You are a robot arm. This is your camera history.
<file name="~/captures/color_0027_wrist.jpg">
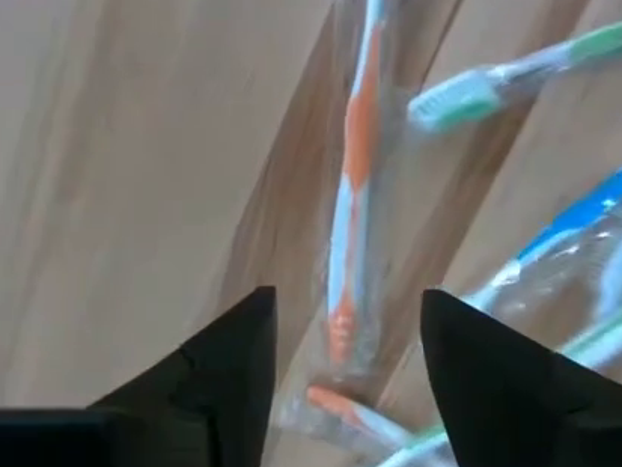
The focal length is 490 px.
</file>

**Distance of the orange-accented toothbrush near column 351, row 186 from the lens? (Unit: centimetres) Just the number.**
19.2

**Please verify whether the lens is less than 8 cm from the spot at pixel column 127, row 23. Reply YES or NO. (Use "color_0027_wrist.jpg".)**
NO

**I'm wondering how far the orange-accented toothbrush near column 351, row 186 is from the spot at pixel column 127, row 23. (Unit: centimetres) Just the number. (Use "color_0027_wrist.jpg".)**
10.1

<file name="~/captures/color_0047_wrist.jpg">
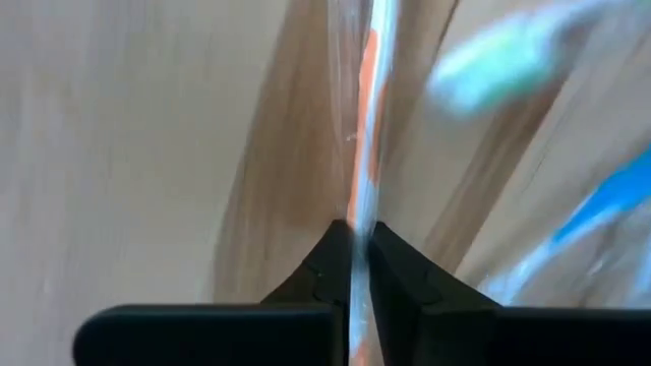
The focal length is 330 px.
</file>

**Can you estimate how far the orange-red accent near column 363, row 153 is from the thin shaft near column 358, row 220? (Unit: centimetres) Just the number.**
2.2

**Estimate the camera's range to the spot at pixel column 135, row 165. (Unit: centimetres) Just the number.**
9.1

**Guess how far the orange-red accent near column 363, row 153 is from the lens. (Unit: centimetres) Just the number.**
9.8

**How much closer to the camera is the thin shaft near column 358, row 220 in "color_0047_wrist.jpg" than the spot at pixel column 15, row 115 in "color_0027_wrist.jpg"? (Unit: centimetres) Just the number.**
7.1

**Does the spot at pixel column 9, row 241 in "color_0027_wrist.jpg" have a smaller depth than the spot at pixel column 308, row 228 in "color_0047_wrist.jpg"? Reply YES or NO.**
NO

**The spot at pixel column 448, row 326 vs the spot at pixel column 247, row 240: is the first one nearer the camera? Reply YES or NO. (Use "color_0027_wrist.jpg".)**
YES

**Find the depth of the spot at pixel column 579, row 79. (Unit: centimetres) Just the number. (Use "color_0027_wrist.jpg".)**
18.9

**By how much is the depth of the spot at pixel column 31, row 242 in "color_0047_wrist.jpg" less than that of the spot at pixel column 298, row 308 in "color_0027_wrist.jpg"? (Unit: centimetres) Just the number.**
10.9

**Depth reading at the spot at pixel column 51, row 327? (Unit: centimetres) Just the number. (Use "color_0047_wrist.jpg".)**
10.7

